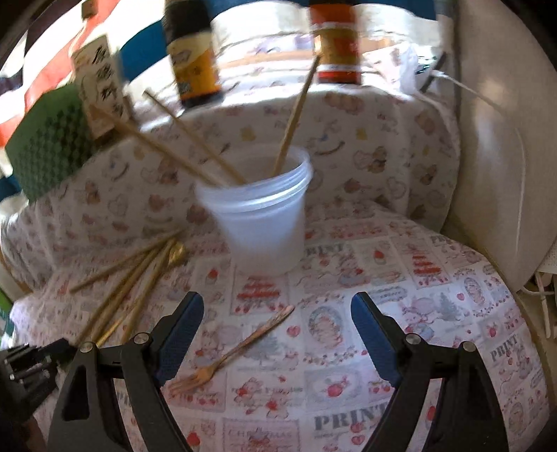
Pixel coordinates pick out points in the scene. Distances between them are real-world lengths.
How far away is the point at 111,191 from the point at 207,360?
0.806ft

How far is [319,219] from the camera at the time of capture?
0.265m

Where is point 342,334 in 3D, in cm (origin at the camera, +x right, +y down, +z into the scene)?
(5.0, 8.5, 15.0)

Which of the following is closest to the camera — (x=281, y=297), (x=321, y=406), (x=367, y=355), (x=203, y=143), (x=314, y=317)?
(x=321, y=406)

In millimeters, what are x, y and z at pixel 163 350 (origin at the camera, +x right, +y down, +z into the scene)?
(-42, 45, 61)

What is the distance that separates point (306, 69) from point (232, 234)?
283mm

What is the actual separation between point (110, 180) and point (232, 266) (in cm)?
20.2

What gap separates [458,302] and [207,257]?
277mm

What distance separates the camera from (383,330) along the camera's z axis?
0.072 meters

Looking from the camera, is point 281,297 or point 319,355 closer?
point 319,355

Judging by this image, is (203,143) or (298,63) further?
(298,63)

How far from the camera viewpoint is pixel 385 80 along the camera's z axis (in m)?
0.258

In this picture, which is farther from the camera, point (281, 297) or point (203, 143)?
point (203, 143)

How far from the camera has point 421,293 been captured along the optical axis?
6.41 inches

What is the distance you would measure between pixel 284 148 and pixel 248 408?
0.218m

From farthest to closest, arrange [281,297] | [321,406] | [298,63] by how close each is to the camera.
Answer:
[298,63], [281,297], [321,406]

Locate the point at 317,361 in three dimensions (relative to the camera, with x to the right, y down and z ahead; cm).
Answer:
(2.9, 10.0, 13.6)

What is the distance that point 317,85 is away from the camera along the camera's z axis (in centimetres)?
21.9

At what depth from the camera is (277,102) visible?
0.651 feet

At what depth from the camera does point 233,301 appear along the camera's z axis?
188 millimetres

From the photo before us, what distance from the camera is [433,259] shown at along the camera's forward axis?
194mm

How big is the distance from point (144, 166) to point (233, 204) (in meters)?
0.164

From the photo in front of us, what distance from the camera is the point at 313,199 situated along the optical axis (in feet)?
0.921
